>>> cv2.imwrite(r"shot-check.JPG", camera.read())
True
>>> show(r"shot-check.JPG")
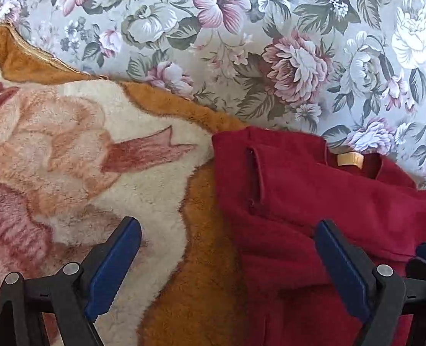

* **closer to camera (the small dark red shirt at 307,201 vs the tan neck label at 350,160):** small dark red shirt
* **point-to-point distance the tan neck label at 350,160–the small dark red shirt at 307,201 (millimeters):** 143
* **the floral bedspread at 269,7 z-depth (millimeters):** 208
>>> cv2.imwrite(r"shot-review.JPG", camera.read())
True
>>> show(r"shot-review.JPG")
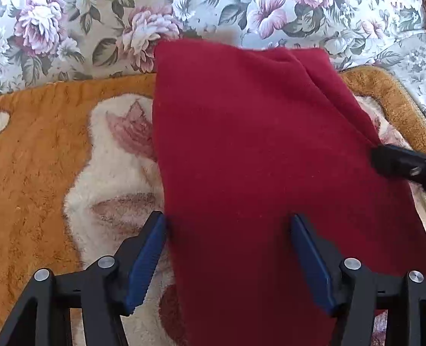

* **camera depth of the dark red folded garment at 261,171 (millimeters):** 133
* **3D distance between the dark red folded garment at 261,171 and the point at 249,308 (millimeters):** 76
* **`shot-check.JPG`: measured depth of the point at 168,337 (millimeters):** 121
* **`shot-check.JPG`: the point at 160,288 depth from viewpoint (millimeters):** 140
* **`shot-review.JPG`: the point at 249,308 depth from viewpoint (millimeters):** 103
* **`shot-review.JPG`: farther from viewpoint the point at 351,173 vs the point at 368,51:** point at 368,51
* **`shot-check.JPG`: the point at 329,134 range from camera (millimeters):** 277
